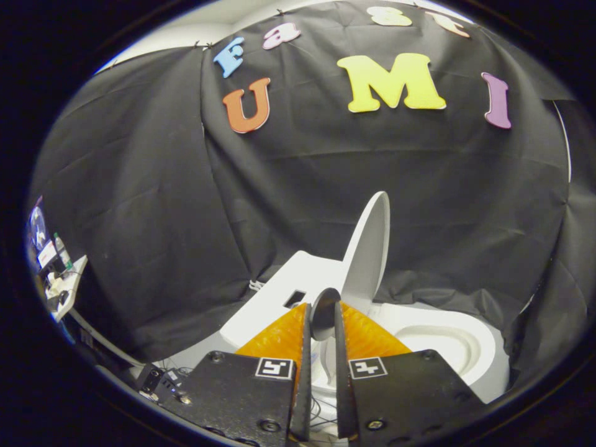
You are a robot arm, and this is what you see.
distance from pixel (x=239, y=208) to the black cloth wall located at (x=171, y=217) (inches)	19
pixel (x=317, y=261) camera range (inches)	21
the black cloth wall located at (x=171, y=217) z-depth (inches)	40
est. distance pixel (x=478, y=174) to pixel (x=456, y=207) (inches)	8
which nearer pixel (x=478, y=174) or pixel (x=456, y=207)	pixel (x=478, y=174)
